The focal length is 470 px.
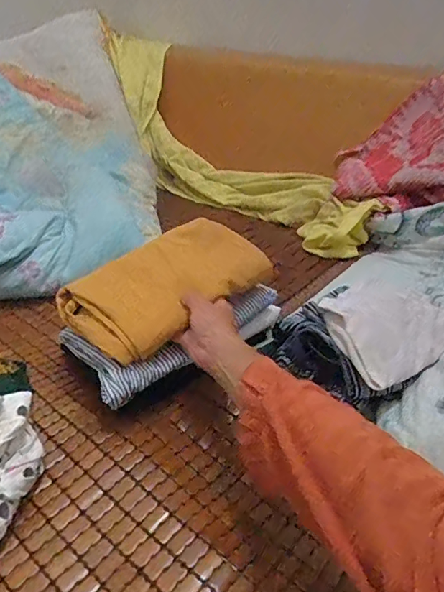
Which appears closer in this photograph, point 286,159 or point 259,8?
point 259,8

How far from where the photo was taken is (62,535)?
44.0cm

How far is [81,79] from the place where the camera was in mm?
1295

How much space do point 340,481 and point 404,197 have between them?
0.738 m

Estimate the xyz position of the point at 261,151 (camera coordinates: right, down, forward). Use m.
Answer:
(0.106, -0.391, 1.261)

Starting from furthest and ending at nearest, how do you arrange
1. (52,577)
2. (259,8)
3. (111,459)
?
(259,8)
(111,459)
(52,577)

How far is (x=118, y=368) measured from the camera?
535 mm

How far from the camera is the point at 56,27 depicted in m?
1.311

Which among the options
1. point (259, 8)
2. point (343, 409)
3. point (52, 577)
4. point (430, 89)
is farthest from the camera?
point (259, 8)

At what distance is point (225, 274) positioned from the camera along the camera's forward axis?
594mm

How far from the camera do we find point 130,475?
19.32 inches

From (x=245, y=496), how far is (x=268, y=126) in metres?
0.927

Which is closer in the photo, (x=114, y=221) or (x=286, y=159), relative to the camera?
(x=114, y=221)

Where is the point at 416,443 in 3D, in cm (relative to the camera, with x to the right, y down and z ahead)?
(18.6, 14.1, 44.6)

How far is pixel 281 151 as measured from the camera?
118.8cm

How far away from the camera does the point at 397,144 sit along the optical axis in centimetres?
87.8

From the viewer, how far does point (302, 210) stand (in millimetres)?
1021

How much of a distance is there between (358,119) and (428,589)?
80.6 cm

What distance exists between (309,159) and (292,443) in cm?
90.7

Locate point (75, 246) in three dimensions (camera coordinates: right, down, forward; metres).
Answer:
(-0.248, -0.085, 0.790)

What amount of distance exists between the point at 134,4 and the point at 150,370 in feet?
4.487

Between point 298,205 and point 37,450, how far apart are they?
738mm

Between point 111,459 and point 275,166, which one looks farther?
point 275,166
